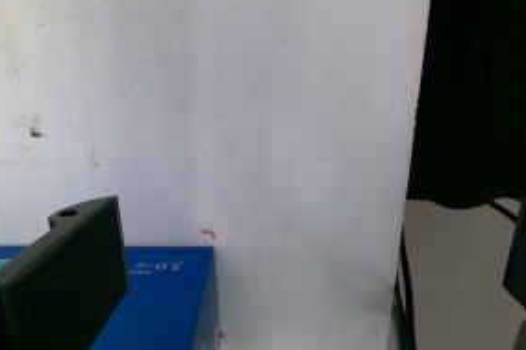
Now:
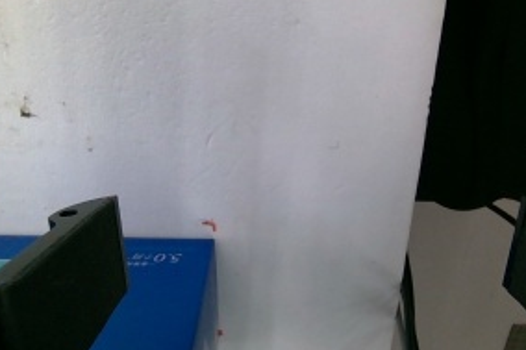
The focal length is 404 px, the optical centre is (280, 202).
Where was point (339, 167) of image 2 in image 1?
[331, 177]
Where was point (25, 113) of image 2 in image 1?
[34, 134]
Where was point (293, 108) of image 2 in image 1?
[285, 122]
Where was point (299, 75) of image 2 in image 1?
[289, 91]
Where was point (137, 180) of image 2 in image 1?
[140, 193]
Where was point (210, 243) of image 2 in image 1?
[209, 251]
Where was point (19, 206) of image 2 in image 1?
[31, 219]
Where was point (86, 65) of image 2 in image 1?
[89, 88]
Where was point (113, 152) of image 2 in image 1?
[117, 167]
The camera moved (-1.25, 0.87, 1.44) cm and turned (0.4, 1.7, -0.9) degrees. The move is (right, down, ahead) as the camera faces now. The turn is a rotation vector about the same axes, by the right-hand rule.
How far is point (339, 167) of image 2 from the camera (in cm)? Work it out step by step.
In image 1: (331, 177)
Lens distortion: small
Corrected for the turn = (331, 177) rotated by (-0.4, -1.7, 0.9) degrees = (319, 181)
Shift in x = 319 - 339 = -20 px
Pixels from centre = 319 - 280 = 39 px
Depth = (focal length * move right - pixels from centre * move ahead) / shift = (404 * (-1.25) - 39 * 1.44) / (-20) = (-505 - 56.16) / (-20) = -561.16 / (-20) = 28.1 cm
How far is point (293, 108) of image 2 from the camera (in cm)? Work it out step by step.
In image 1: (285, 122)
Lens distortion: small
Corrected for the turn = (285, 122) rotated by (-0.4, -1.7, 0.9) degrees = (274, 125)
Shift in x = 274 - 293 = -19 px
Pixels from centre = 274 - 280 = -6 px
Depth = (focal length * move right - pixels from centre * move ahead) / shift = (404 * (-1.25) - (-6) * 1.44) / (-19) = (-505 - (-8.64)) / (-19) = -496.36 / (-19) = 26.1 cm
